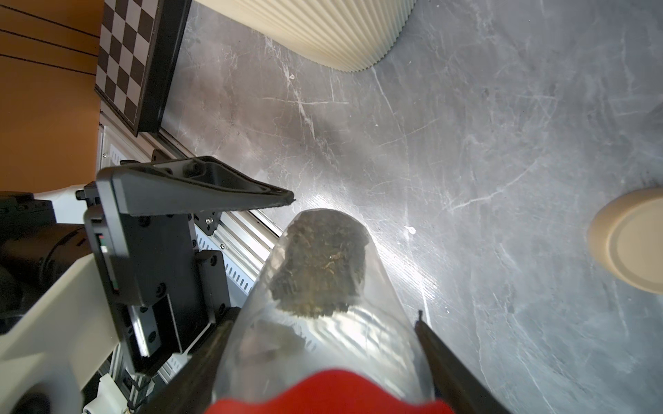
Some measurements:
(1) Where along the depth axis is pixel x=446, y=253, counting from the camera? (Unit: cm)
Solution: 27.9 cm
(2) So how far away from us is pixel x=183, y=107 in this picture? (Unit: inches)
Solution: 16.8 in
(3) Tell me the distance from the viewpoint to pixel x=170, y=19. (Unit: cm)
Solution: 37.3 cm
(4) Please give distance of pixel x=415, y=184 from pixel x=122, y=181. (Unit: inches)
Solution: 10.5 in
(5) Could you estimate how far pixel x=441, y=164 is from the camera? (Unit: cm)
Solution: 26.4 cm
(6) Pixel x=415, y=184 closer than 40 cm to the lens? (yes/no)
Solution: Yes
